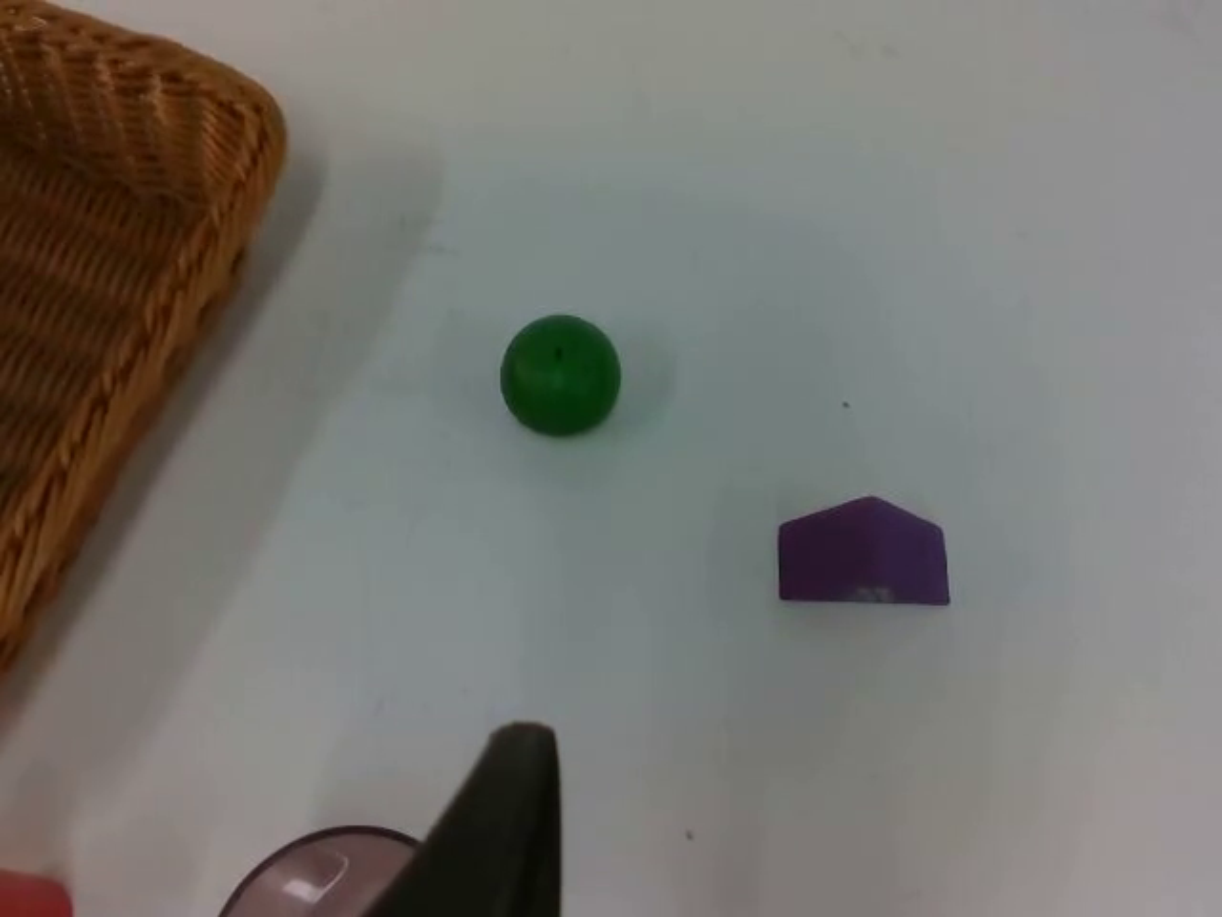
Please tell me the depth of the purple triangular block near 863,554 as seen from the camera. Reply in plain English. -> 0.388 meters or so.
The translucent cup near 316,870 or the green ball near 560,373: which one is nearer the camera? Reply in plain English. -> The translucent cup is closest.
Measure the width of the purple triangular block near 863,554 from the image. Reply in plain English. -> I'd estimate 0.036 meters.
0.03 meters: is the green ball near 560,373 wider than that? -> yes
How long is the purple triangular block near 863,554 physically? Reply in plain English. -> Looks like 0.059 meters.
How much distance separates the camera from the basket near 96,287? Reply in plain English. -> Its depth is about 0.464 meters.
